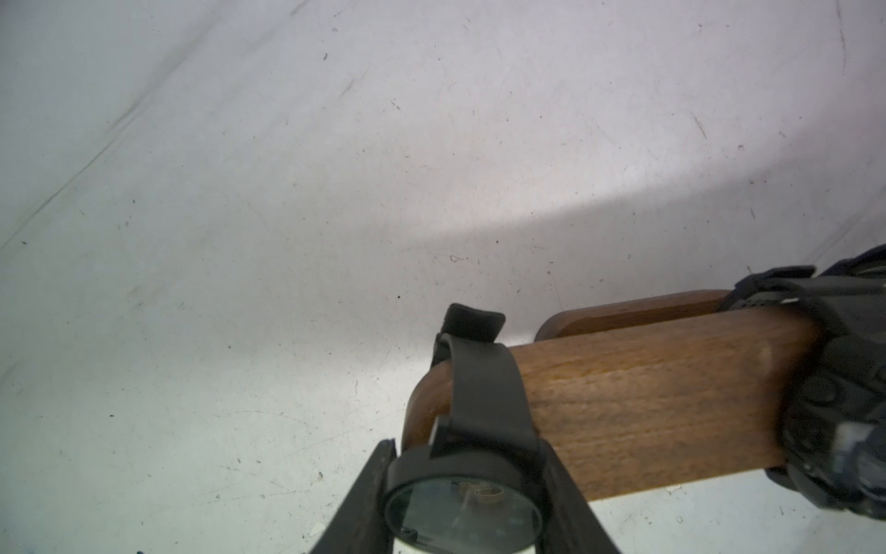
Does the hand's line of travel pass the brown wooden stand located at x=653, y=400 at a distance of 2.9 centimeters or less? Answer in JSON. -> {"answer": false}
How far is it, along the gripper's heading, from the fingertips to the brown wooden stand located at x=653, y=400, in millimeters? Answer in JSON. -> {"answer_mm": 10}
